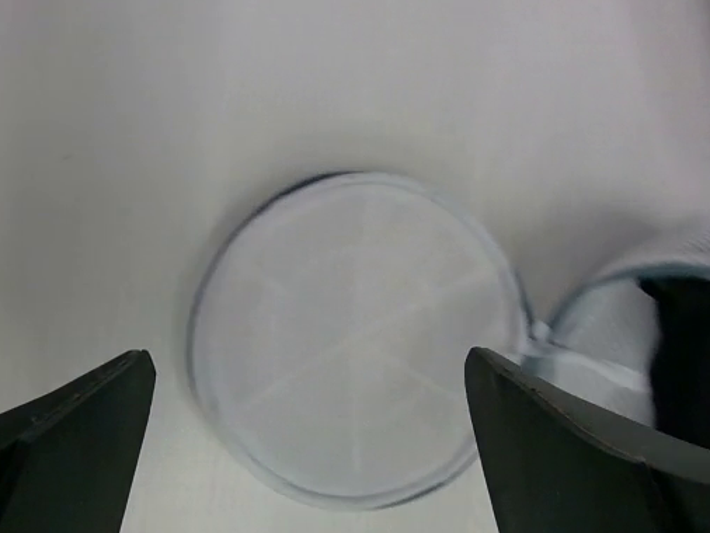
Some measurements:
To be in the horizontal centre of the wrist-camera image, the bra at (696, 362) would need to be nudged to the left.
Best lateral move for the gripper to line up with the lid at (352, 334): right.
